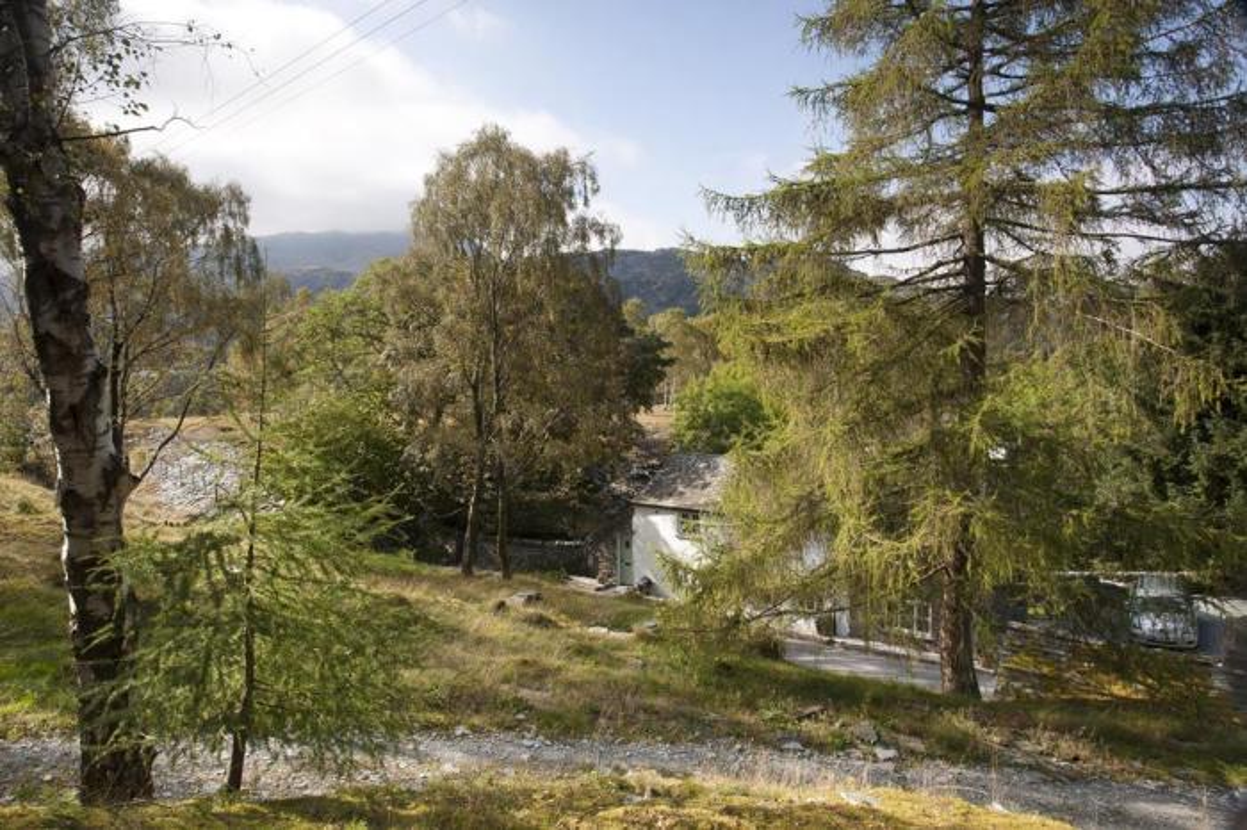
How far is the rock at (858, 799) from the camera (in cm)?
567.2
